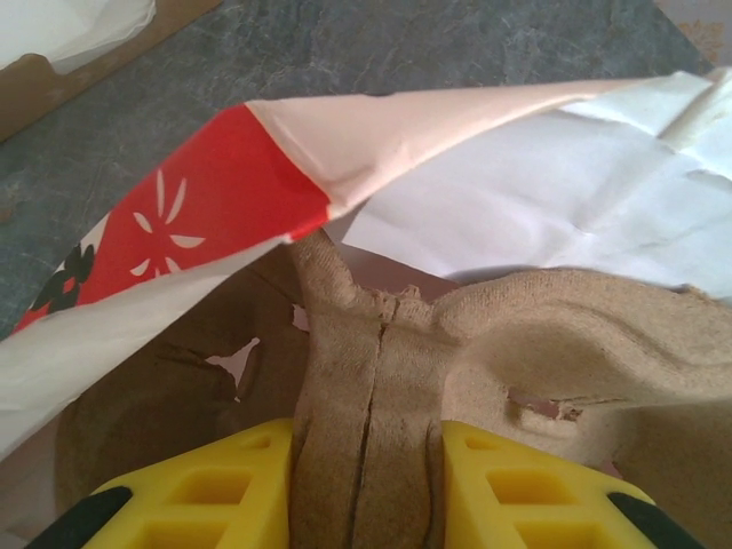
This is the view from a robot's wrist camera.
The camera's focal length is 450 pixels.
As the crow flies, the point at column 474, row 284 to the brown pulp cup carrier located at column 536, row 332 is 1.9 cm.
The estimated depth of the brown pulp cup carrier located at column 536, row 332 from the camera is 9.1 cm.
The camera is separated from the point at column 487, row 525 by 5.6 cm.
The distance of the point at column 460, row 502 from the point at column 405, row 344 is about 2.8 cm.
The point at column 638, row 363 appears at a camera distance of 9.0 cm.
The distance from the camera to the point at column 474, row 284 is 8.4 cm.
